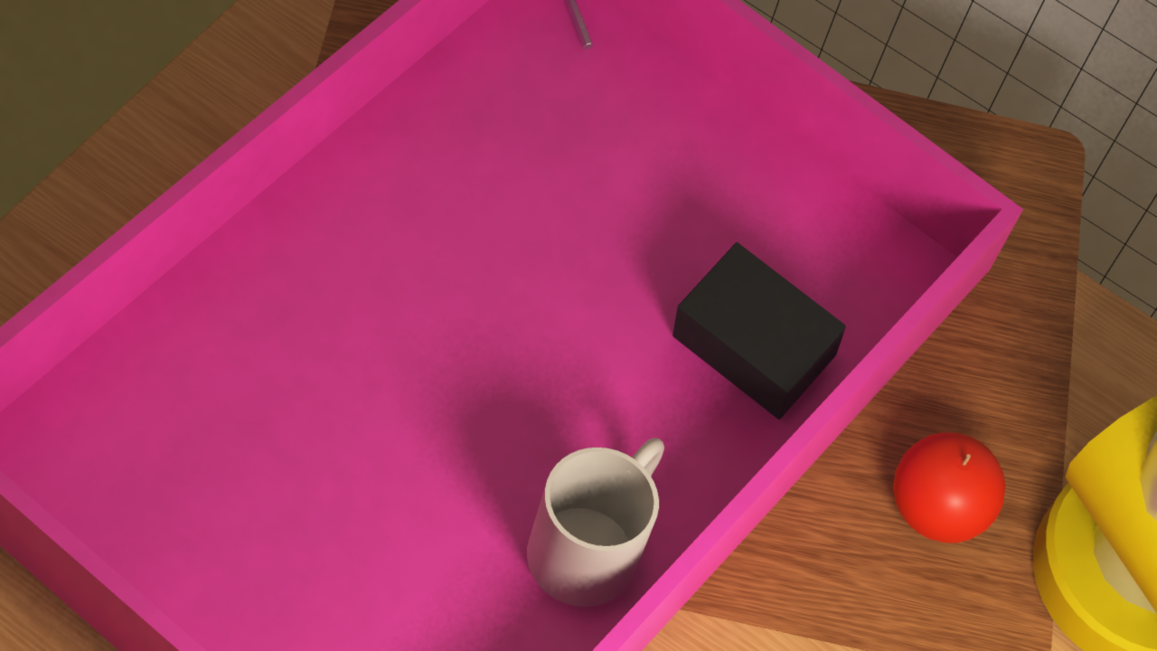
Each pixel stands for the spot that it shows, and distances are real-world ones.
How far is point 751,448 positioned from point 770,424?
0.91 inches

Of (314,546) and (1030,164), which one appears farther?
(1030,164)

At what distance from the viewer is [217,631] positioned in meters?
1.434

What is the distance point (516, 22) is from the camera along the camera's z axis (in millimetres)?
1704

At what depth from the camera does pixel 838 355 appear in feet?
5.252

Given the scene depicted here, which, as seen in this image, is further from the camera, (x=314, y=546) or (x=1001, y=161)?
(x=1001, y=161)

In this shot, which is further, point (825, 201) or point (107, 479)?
point (825, 201)

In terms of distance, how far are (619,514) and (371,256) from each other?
0.244m

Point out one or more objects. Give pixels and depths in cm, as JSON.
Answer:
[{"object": "box", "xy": [757, 330], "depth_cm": 153.9}]

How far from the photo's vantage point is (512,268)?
1597 mm

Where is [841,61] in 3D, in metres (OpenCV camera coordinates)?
(0.222, -0.222, 2.041)

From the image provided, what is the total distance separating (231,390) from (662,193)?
1.079 feet

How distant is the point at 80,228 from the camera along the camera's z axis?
1.566 metres

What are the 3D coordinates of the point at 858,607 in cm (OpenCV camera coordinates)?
(17.4, 17.5, 151.0)

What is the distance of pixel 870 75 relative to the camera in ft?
6.667

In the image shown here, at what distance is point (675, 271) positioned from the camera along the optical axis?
1615mm

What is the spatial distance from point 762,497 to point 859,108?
0.303 metres

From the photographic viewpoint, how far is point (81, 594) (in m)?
1.399
